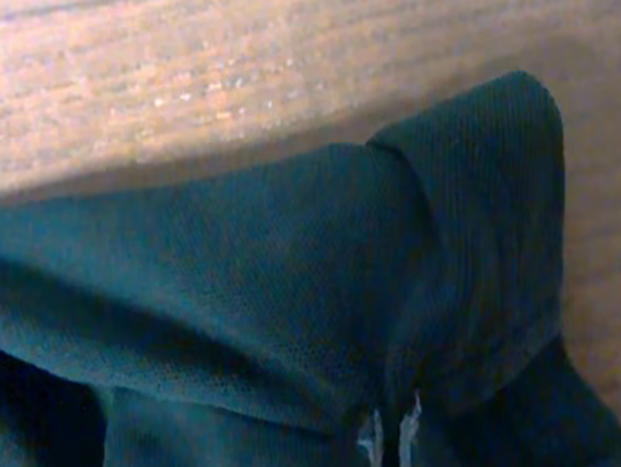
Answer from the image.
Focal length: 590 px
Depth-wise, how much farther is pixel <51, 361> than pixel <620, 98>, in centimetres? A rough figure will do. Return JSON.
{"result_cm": 3}
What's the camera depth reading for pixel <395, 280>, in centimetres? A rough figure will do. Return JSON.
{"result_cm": 11}
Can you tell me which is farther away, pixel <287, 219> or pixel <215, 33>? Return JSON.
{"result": "pixel <215, 33>"}
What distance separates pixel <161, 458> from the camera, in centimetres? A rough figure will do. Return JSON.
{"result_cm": 13}
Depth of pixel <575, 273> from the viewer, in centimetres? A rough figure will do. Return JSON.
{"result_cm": 11}
